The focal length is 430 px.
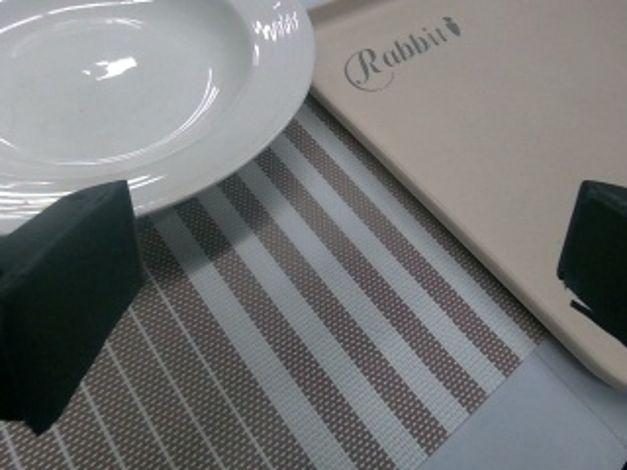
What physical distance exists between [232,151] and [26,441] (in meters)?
0.12

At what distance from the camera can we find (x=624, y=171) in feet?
0.77

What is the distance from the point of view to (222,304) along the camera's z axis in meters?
0.17

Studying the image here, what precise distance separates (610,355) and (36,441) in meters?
0.22

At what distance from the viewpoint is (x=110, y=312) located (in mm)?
77

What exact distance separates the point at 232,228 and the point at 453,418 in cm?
11.9

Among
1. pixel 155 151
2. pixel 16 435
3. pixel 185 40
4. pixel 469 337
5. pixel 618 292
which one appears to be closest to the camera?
pixel 618 292

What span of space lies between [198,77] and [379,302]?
0.15 metres

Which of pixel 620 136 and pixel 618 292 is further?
pixel 620 136

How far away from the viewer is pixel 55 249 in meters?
0.06

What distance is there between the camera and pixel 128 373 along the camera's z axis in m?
0.15

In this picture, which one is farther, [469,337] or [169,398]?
[469,337]

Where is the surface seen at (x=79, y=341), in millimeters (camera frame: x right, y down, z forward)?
(-38, 17, 69)

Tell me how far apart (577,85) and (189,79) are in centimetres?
23.8

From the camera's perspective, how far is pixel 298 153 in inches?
8.55

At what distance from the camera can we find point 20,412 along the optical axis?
0.06 m

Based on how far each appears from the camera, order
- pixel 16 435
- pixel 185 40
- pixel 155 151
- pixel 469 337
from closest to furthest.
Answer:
pixel 16 435 < pixel 469 337 < pixel 155 151 < pixel 185 40

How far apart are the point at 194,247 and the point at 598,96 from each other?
0.855 feet

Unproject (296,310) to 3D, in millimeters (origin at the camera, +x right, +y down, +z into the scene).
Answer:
(-7, 31, 174)

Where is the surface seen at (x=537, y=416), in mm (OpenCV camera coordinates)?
(88, 71, 163)

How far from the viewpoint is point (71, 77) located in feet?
0.71

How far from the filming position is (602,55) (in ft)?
0.93
